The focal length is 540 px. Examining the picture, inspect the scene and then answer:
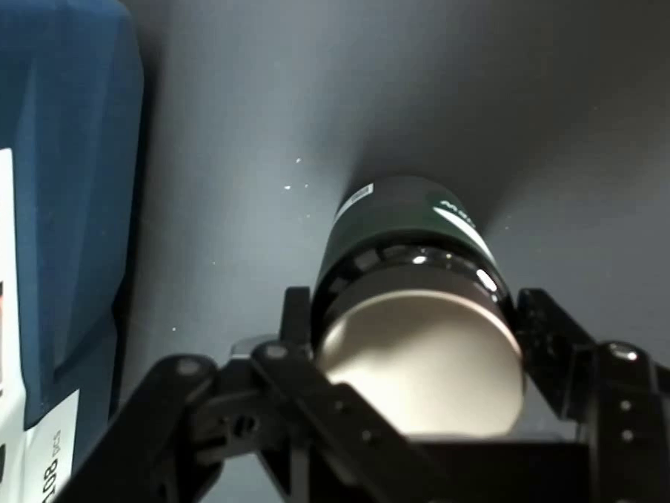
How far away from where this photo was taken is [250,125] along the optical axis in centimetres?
24.1

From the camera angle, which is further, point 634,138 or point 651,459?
point 634,138

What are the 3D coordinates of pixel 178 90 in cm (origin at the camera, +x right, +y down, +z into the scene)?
(-6.9, -7.1, 23.8)

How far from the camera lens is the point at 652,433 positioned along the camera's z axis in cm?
9.0

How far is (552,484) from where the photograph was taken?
8.7cm

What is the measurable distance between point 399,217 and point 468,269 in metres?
0.034

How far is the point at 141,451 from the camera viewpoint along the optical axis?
88 mm

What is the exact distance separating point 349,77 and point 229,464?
8.81 inches

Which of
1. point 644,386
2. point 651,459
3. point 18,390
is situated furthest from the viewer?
point 18,390

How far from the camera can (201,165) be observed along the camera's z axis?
24.9 cm

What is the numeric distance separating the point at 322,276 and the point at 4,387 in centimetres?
10.9

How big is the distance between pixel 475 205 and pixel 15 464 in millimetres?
211

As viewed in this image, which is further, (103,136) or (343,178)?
(343,178)

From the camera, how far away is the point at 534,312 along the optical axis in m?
0.157

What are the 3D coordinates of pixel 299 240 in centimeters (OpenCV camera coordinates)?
(-1.7, -0.5, 25.9)

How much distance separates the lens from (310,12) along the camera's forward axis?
0.736 ft

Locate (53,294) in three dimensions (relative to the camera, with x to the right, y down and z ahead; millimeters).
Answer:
(-97, 15, 184)

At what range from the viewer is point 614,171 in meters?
0.238

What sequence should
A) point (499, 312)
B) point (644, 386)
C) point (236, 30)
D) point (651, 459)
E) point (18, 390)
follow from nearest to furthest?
point (651, 459), point (644, 386), point (499, 312), point (18, 390), point (236, 30)

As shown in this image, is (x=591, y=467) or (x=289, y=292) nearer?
(x=591, y=467)

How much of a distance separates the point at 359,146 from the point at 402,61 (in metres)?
0.039

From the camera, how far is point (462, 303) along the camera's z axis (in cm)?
14.5

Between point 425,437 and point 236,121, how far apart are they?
157mm
